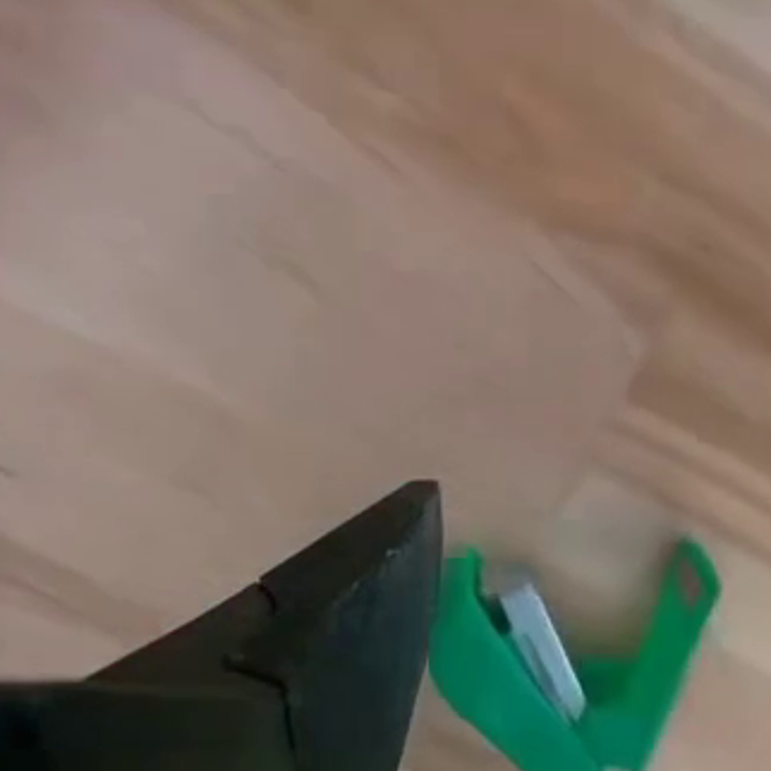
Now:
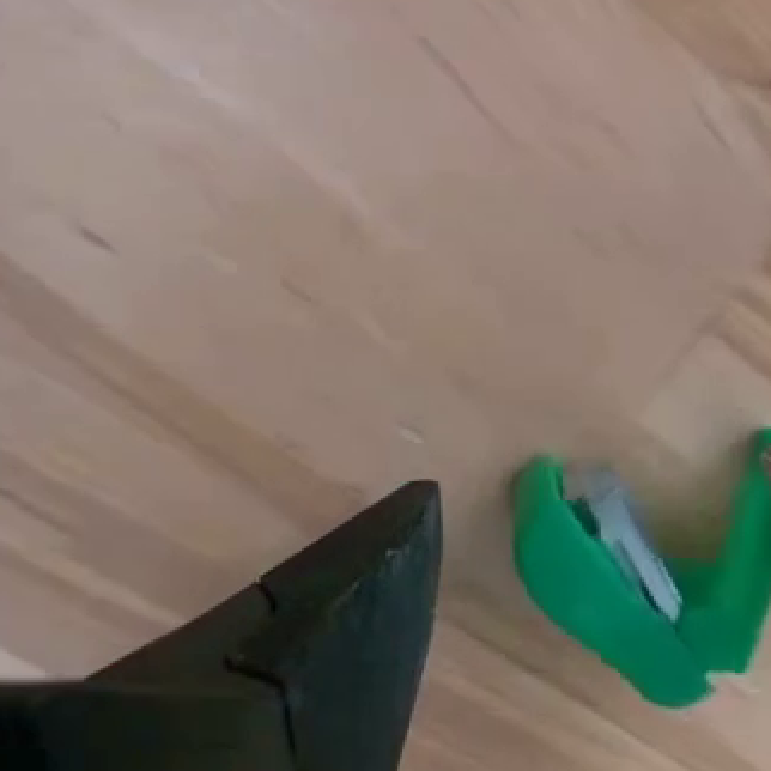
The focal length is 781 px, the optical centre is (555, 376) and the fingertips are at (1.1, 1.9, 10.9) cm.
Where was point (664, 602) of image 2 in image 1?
[568, 699]
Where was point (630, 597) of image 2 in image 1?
[535, 693]
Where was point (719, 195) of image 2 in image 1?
[571, 340]
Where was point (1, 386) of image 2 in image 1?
out of view
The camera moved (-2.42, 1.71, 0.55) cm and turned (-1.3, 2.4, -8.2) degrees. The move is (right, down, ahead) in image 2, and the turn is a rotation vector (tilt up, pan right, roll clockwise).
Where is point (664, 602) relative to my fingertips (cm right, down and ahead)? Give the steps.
In image 1: (568, 699)
Lens distortion: small
With the camera's turn undone = (568, 699) rotated by (1.3, -2.4, 8.2) degrees = (491, 675)
Parallax in x = 491 - 664 = -173 px
Pixels from centre = 491 - 555 = -64 px
Depth = (focal length × move right - pixels from centre × move ahead) / parallax = (781 × (-2.42) - (-64) × 0.55) / (-173) = (-1890.02 - (-35.2)) / (-173) = -1854.82 / (-173) = 10.7 cm
Right of the camera = (x - centre x) × depth / focal length = (664 - 555) × 10.7 / 781 = 1.5 cm
Down from the camera = (y - centre y) × depth / focal length = (602 - 376) × 10.7 / 781 = 3.1 cm
Offset = (right, down, depth) - fingertips = (1.5, 3.1, 10.7) - (1.1, 1.9, 10.9) = (0.4, 1.2, -0.2) cm
Between the fingers? maybe
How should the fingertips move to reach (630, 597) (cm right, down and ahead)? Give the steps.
In image 1: (535, 693)
Lens distortion: small
With the camera's turn undone = (535, 693) rotated by (1.3, -2.4, 8.2) degrees = (459, 665)
Parallax in x = 459 - 630 = -171 px
Pixels from centre = 459 - 555 = -96 px
Depth = (focal length × move right - pixels from centre × move ahead) / parallax = (781 × (-2.42) - (-96) × 0.55) / (-171) = (-1890.02 - (-52.8)) / (-171) = -1837.22 / (-171) = 10.7 cm
Right of the camera = (x - centre x) × depth / focal length = (630 - 555) × 10.7 / 781 = 1.0 cm
Down from the camera = (y - centre y) × depth / focal length = (597 - 376) × 10.7 / 781 = 3.0 cm
Offset = (right, down, depth) - fingertips = (1.0, 3.0, 10.7) - (1.1, 1.9, 10.9) = (-0.1, 1.1, -0.2) cm
Between the fingers? maybe
